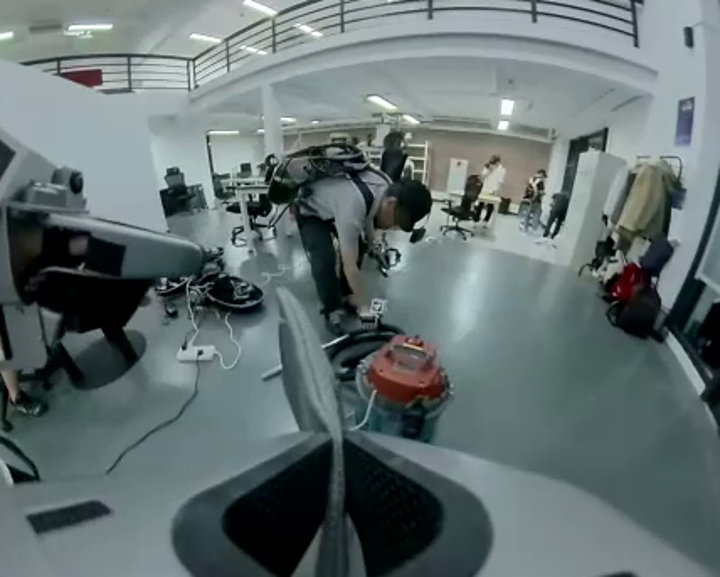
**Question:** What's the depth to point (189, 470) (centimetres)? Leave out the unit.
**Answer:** 72.7

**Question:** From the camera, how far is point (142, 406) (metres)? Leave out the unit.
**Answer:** 0.923

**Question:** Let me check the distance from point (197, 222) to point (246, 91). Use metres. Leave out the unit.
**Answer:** 2.783

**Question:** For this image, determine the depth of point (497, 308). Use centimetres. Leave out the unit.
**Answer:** 191.2

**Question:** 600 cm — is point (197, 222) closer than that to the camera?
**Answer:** yes

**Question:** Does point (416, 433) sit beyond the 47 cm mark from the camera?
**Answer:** yes

